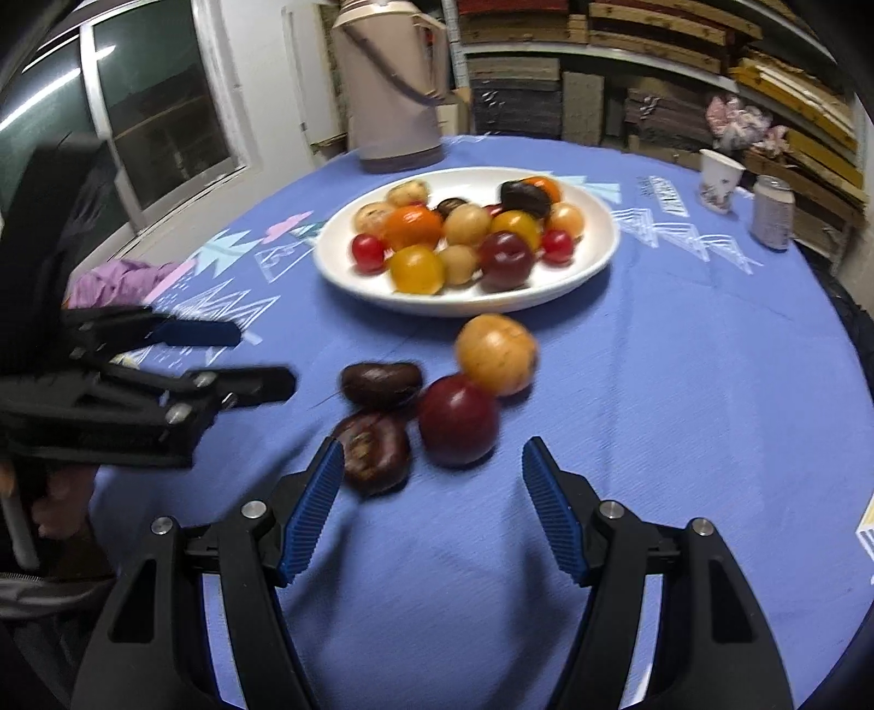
**Question:** Teleop here, how wide is the dark fruit near [459, 418] so I can set the jaws?
1. 0.6 inches
2. 1.4 inches
**Answer:** 2.

**Question:** Depth check: which is nearer the camera, the plate or the dark fruit near [459, 418]?
1. the dark fruit
2. the plate
**Answer:** 1.

**Question:** how far apart the plate near [478, 185] and the dark fruit near [459, 418]
1. 2.7 inches
2. 5.7 inches
3. 1.3 inches
4. 12.2 inches
**Answer:** 4.

